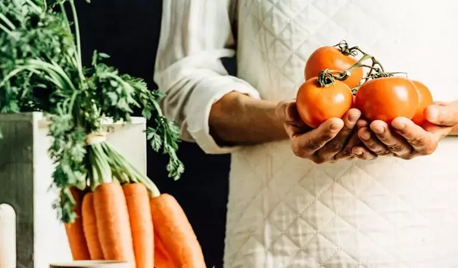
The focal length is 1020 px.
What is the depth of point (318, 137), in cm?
123.3
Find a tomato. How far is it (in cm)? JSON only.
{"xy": [387, 99], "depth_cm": 122.0}
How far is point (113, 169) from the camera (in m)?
1.196
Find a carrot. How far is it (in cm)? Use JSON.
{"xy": [113, 223], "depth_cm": 123.2}
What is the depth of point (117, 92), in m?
1.090
